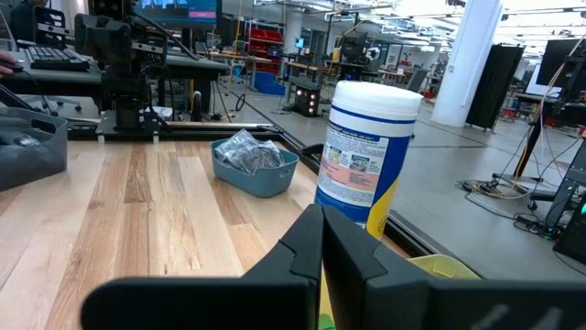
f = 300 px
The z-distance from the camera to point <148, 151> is 62.5 cm.
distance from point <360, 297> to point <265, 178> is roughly 42.2 cm
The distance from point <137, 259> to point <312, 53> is 512.4 cm.
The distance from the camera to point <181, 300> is 3.6 cm.
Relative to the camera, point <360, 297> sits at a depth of 6.2 cm.
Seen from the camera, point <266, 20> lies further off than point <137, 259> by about 477.8 cm.
